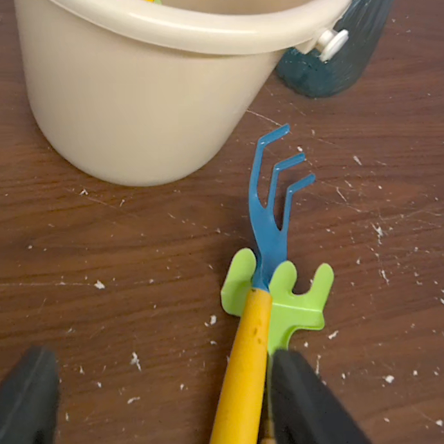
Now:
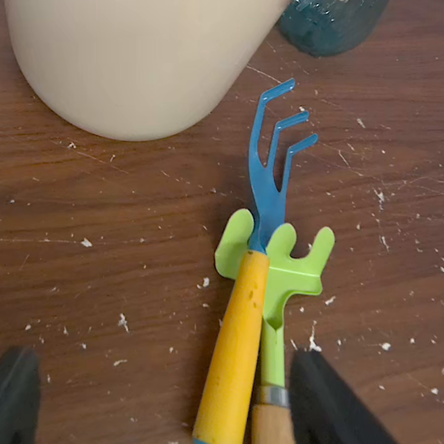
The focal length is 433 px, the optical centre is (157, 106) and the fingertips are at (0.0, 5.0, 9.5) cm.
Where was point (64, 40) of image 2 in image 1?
[76, 100]
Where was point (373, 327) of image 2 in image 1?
[376, 360]
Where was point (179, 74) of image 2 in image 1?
[180, 128]
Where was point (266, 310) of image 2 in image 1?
[270, 345]
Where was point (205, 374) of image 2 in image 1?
[214, 409]
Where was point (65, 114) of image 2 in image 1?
[78, 163]
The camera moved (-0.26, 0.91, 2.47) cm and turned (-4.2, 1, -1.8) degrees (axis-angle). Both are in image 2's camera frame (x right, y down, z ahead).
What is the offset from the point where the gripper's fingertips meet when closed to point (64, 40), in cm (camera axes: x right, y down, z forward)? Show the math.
In image 1: (76, 100)
Lens distortion: small, but non-square pixels can throw off triangulation
Depth: about 22.9 cm
Right of the camera: about -4.9 cm
Down from the camera: about -3.2 cm
Offset = (right, down, depth) - fingertips = (-4.9, -3.2, 22.9) - (0.0, 5.0, 9.5) = (-4.9, -8.2, 13.4) cm
Would the fingertips close on that exact spot? no
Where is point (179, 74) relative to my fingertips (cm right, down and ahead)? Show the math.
In image 1: (180, 128)
Lens distortion: small, but non-square pixels can throw off triangulation
Depth: about 23.8 cm
Right of the camera: about 1.2 cm
Down from the camera: about -1.6 cm
Offset = (right, down, depth) - fingertips = (1.2, -1.6, 23.8) - (0.0, 5.0, 9.5) = (1.2, -6.6, 14.3) cm
Would the fingertips close on that exact spot? no
